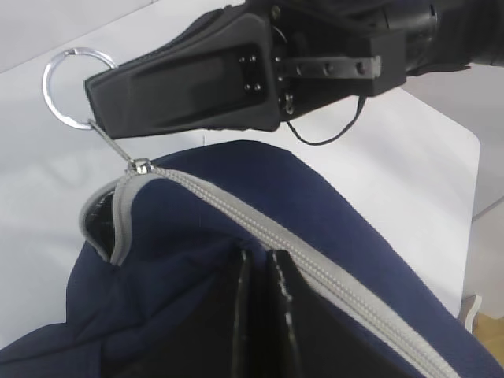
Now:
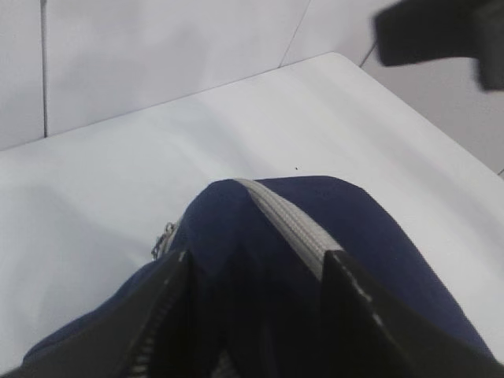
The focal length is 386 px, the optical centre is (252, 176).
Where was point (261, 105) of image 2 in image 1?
[122, 57]
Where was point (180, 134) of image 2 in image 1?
[33, 107]
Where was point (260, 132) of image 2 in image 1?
hidden
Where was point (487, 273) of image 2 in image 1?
[360, 173]
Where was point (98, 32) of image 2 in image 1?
out of view
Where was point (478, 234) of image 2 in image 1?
[352, 140]
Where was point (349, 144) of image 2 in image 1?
hidden
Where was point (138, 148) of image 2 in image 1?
out of view
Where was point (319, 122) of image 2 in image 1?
hidden
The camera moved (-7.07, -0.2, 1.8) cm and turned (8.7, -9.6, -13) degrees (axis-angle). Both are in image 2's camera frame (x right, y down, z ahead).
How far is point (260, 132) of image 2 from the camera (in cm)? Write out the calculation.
In image 1: hidden, so can't triangulate
Depth ≈ 54.8 cm
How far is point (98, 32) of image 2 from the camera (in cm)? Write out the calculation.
In image 1: out of view, so can't triangulate
Depth ≈ 34.9 cm
